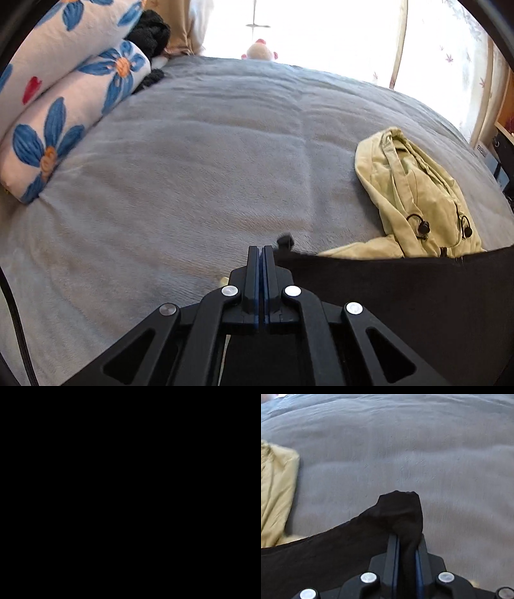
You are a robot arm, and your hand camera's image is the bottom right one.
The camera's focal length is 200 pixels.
Input: Would the grey bedspread seen at (470,446) be more than 16 cm from the camera in this shot?
a. Yes
b. No
Output: a
Input: In the actual world, the grey bedspread seen at (470,446) is how far from the point at (434,525)?
a. 37.0 cm
b. 17.8 cm
Output: b
Input: please estimate depth for the point at (414,490)
a. 221.0 cm
b. 108.6 cm
c. 26.2 cm
d. 53.4 cm
Output: c
Input: Quick one: how much further out is the point at (304,475) than the point at (434,525)?
a. 10.2 cm
b. 4.9 cm
Output: a
